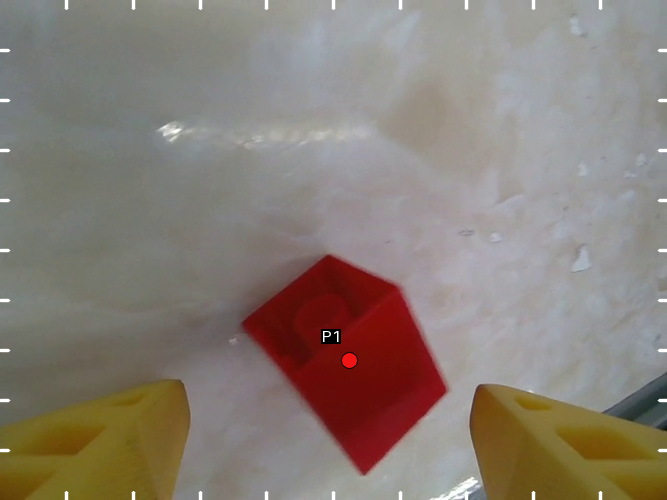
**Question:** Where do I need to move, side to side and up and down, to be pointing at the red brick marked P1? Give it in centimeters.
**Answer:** 0.4 cm to the right, 1.2 cm up

